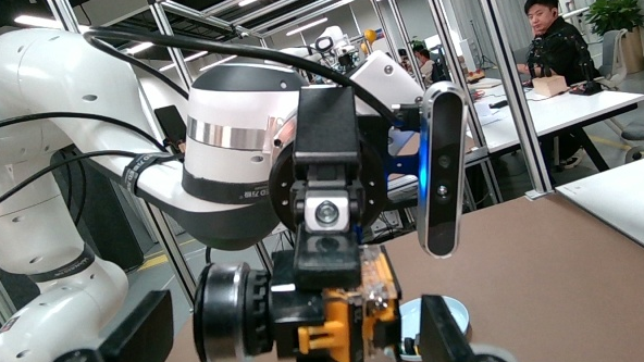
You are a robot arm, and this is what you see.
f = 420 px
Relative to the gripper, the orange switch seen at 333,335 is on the right.
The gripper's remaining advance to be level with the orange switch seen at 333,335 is 2.5 centimetres.
